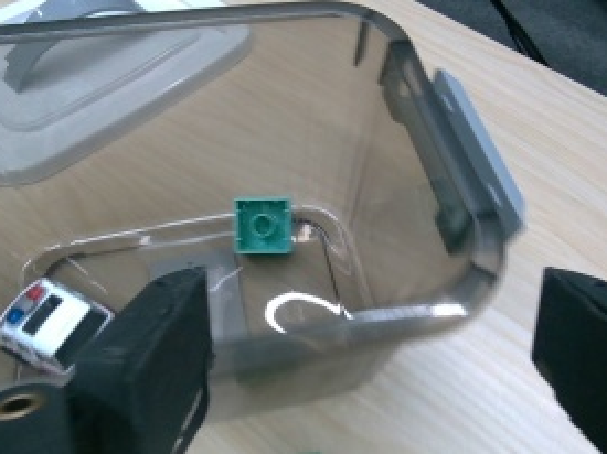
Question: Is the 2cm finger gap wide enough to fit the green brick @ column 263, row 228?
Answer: no

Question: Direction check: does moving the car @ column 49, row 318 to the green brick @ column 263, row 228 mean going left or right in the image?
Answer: right

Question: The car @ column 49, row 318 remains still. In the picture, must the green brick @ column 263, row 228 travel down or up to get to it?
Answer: down

